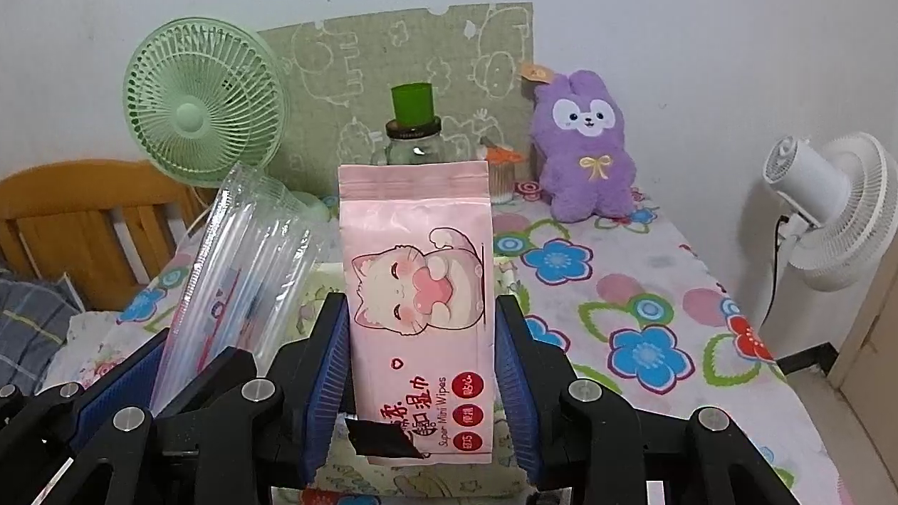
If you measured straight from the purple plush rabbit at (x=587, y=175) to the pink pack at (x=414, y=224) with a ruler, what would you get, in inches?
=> 19 inches.
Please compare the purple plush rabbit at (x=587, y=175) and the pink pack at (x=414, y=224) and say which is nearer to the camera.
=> The pink pack.
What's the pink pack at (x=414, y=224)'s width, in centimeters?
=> 4 centimeters.
